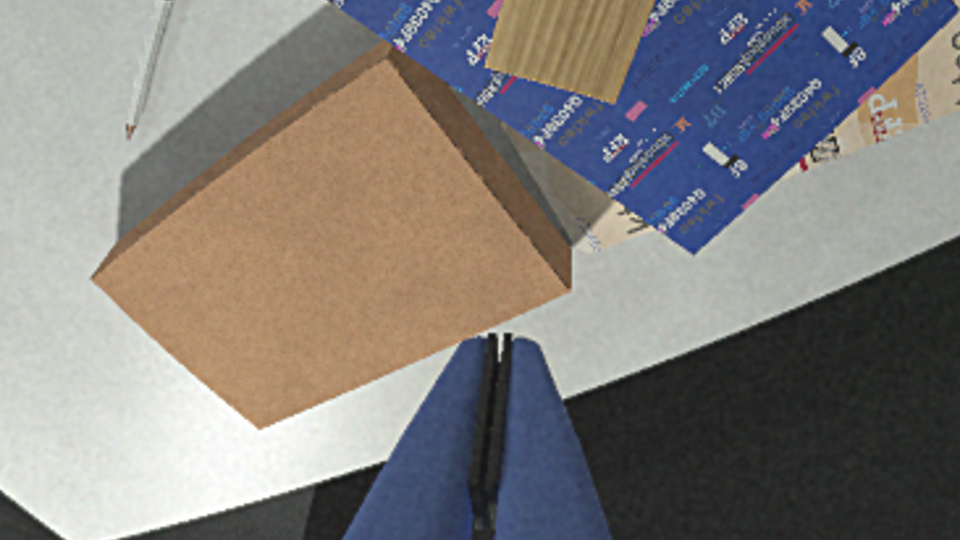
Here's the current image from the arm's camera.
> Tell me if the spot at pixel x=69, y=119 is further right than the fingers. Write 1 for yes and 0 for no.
0
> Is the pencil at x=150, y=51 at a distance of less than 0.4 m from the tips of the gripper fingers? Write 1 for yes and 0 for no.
1
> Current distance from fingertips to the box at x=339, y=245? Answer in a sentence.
Distance from the claw tips to the box at x=339, y=245 is estimated at 0.228 m.
